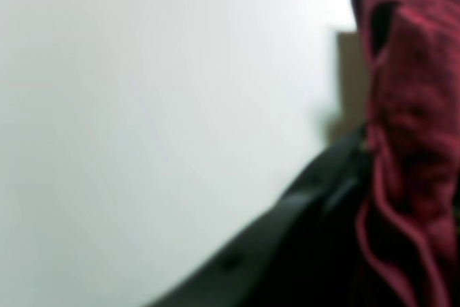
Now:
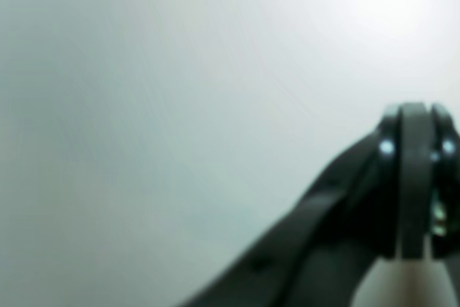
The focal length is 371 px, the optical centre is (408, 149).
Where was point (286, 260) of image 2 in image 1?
on the gripper
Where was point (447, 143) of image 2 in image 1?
on the gripper
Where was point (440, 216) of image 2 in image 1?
on the gripper
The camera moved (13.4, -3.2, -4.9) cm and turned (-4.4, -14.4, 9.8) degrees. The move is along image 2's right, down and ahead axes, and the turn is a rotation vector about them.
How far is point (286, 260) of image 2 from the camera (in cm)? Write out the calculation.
Match in image 1: it moves with the camera, so can't triangulate
Depth by eye ≈ 6.3 cm
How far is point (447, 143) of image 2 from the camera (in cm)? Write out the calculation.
Match in image 1: it moves with the camera, so can't triangulate
Depth by eye ≈ 10.0 cm
